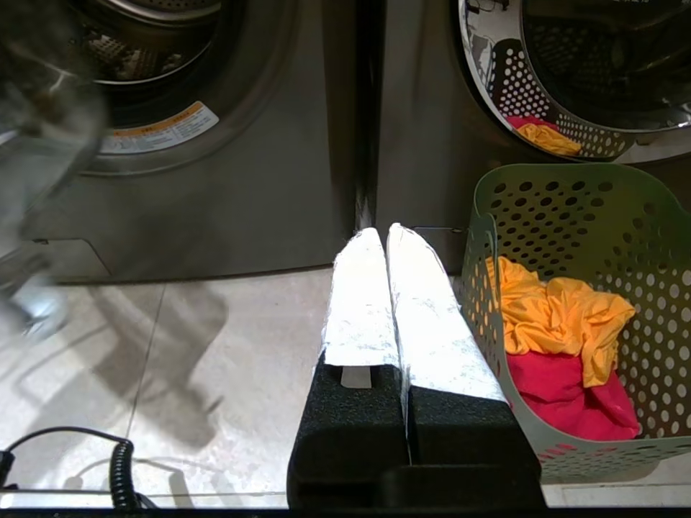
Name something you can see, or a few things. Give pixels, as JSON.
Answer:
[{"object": "coiled cable", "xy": [122, 467]}]

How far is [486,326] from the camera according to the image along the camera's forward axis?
0.58 metres

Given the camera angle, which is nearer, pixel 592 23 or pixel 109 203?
pixel 592 23

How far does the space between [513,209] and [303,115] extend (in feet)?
1.14

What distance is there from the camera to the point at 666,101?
2.065 ft

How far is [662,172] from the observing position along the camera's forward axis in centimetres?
70.3

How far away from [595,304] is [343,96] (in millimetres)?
475

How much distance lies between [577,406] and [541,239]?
0.869 ft

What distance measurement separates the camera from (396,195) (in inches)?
29.98

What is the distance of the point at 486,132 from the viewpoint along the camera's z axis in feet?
2.16

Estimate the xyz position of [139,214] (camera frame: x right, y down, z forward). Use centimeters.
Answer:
(-33.5, -7.3, 75.2)

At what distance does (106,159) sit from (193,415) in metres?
0.42

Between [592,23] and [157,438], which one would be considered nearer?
[592,23]

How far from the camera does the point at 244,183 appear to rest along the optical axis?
0.72 m

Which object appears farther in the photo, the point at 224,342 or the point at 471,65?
the point at 224,342

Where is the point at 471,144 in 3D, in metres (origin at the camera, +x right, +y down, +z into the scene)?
(0.184, -0.166, 0.674)

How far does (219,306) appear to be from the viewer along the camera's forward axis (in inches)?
34.75

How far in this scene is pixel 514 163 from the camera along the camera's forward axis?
65.2cm
